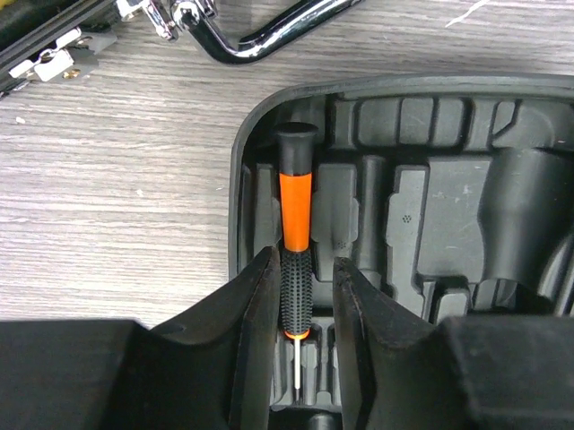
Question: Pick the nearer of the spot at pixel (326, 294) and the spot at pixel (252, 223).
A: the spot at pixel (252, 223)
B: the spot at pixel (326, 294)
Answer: A

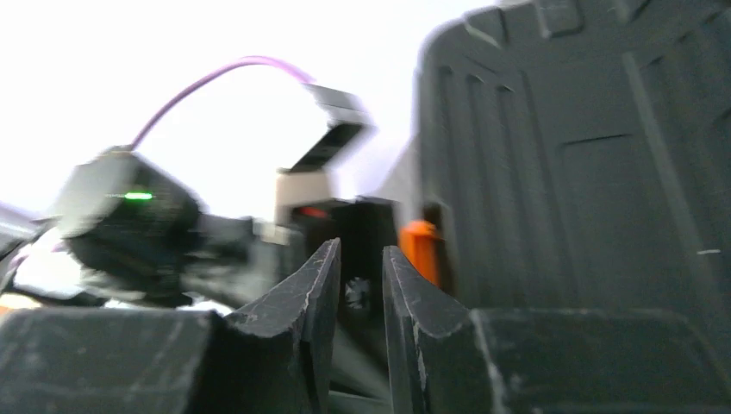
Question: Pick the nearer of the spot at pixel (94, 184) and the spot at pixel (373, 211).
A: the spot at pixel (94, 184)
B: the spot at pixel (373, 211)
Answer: A

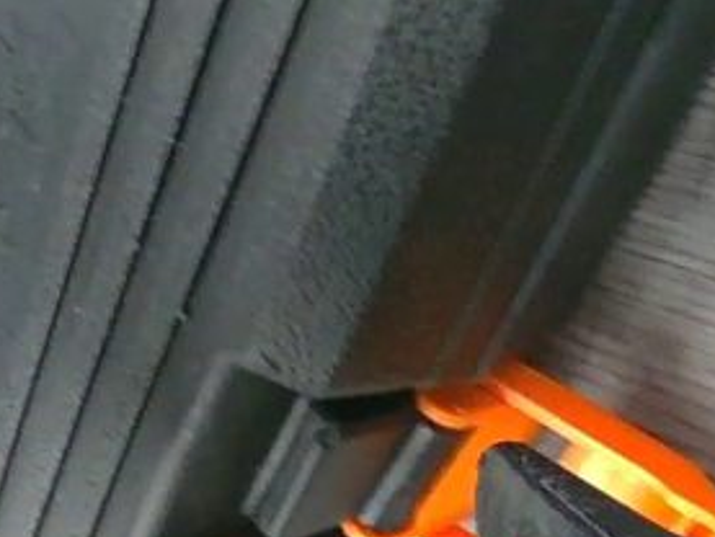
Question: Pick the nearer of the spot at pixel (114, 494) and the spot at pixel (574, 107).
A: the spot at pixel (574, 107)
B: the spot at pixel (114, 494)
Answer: A

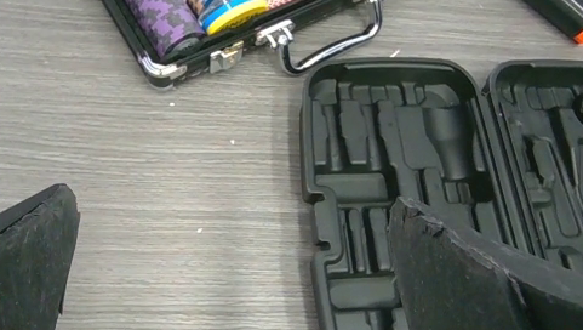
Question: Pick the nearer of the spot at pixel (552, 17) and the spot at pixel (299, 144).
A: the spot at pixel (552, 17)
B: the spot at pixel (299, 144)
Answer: B

